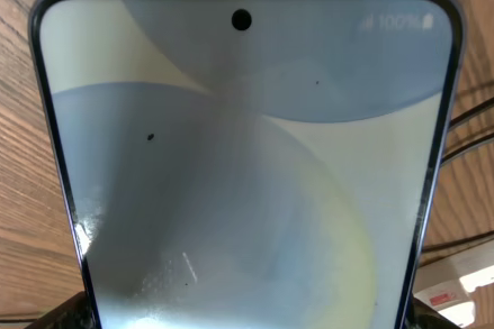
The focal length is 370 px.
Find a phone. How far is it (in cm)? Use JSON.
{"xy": [247, 101], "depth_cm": 6.8}
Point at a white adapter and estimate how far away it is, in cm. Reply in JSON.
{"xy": [484, 264], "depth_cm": 35.1}
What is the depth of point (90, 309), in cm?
8.5
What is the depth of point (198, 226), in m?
0.079
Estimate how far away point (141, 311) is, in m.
0.088
